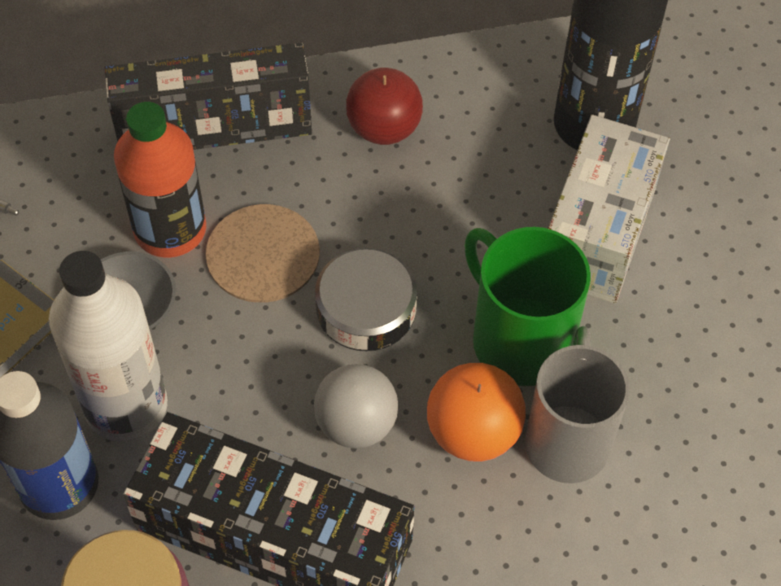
Of the spot at x=130, y=548 and the mug at x=577, y=398, the shallower in depth is the spot at x=130, y=548.
The vector from the mug at x=577, y=398 to the spot at x=553, y=10 has a length of 915 mm.
Measured from the camera, the bottle at x=159, y=183 is 1174 mm away.
The distance between the lens and the box at x=265, y=511 is 1070 mm.
Along the camera's viewing axis, the spot at x=19, y=347 is 1200 mm out.
The camera sees the spot at x=752, y=366 at a depth of 1218 mm.
From the camera's viewpoint, the farther of the spot at x=499, y=304 and the spot at x=58, y=18 is the spot at x=58, y=18.
In this image, the depth of the spot at x=553, y=10 is roughly 1965 mm.
